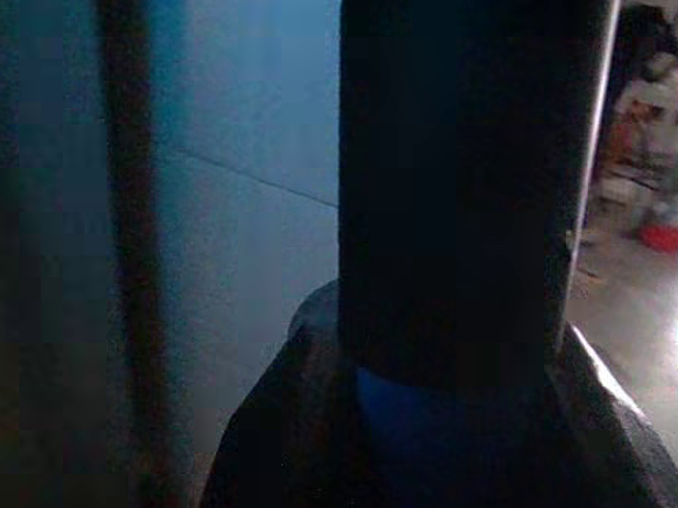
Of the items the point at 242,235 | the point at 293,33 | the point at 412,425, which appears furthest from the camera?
the point at 242,235

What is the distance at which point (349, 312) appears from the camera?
63 millimetres

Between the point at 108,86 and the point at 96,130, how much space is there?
4.0 centimetres

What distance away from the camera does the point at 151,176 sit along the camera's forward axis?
0.609 meters

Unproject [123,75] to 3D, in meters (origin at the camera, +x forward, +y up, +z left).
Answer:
(0.534, 0.165, 0.199)

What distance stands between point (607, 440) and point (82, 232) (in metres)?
0.535

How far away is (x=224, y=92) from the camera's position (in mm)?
516

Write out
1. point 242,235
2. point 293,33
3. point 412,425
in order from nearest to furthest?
1. point 412,425
2. point 293,33
3. point 242,235

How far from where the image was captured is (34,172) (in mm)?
467

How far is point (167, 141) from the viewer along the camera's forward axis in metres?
0.581

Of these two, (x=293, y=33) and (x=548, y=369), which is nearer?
(x=548, y=369)

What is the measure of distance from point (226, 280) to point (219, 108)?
7.12 inches

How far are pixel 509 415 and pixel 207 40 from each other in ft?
1.671

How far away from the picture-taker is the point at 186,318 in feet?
2.182

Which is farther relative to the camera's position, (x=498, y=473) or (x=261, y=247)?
(x=261, y=247)

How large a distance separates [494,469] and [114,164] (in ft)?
1.735

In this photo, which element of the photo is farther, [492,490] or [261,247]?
[261,247]

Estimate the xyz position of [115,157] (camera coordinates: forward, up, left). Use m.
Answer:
(0.532, 0.089, 0.207)

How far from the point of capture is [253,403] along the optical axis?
66mm

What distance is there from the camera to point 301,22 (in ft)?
1.455

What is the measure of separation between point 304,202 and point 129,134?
0.655ft

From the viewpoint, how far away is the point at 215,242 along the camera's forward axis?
593 millimetres

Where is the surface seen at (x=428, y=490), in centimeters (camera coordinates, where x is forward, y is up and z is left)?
(6.4, -2.8, -1.1)
